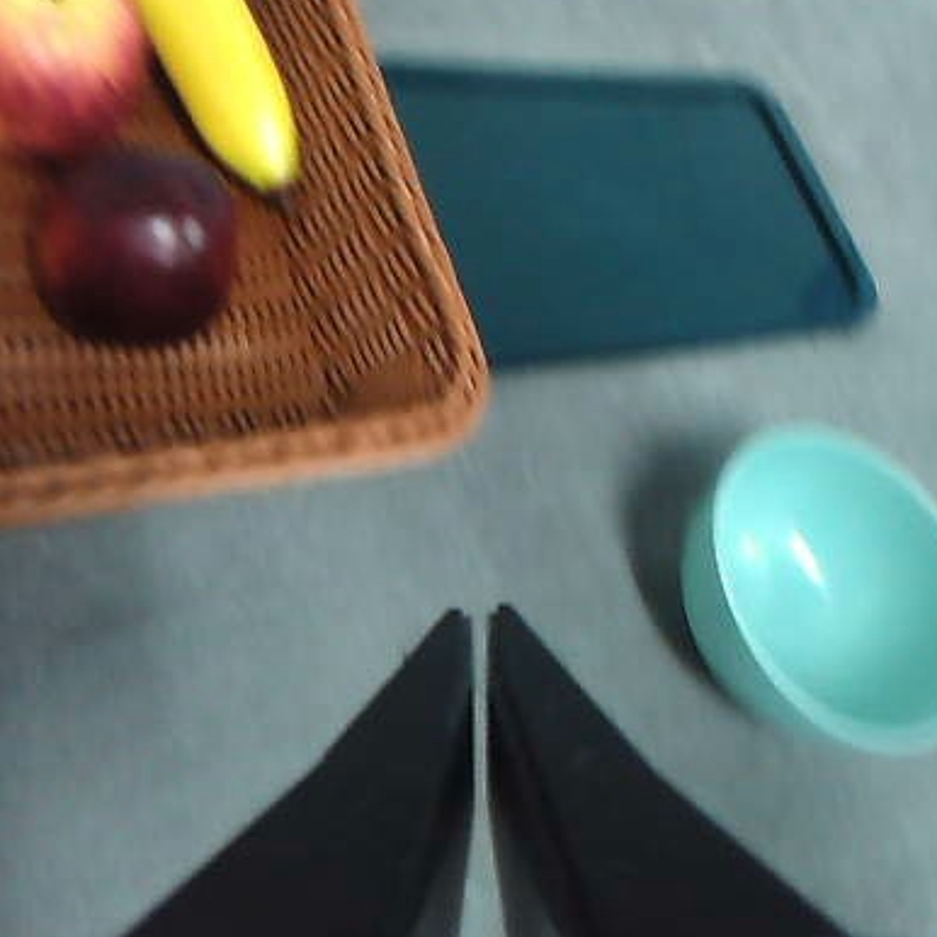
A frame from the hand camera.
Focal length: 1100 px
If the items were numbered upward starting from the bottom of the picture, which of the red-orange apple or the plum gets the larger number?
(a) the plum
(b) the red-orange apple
(b)
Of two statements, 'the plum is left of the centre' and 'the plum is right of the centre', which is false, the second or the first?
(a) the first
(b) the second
(b)
